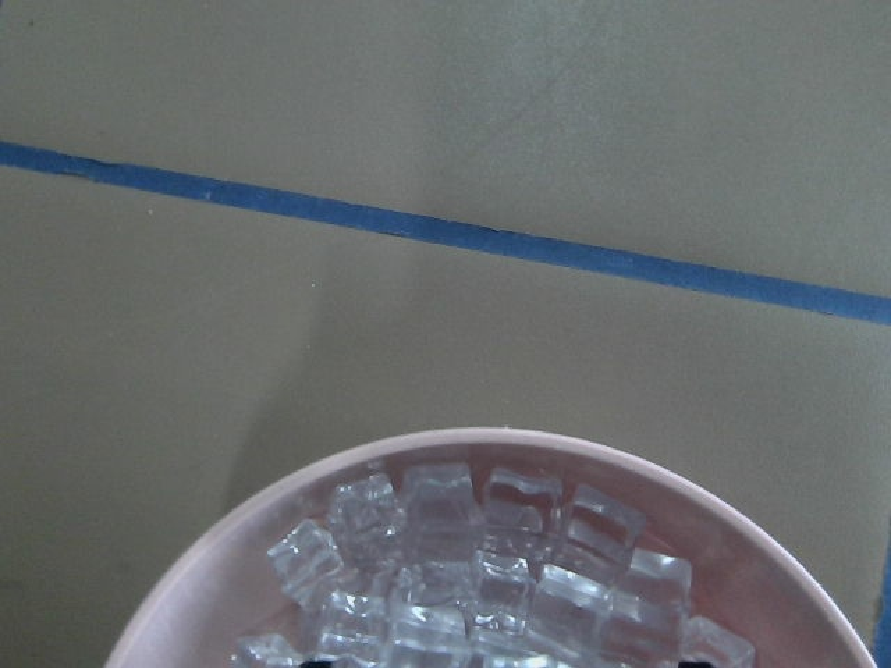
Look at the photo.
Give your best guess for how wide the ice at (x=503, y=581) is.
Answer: 1.7 cm
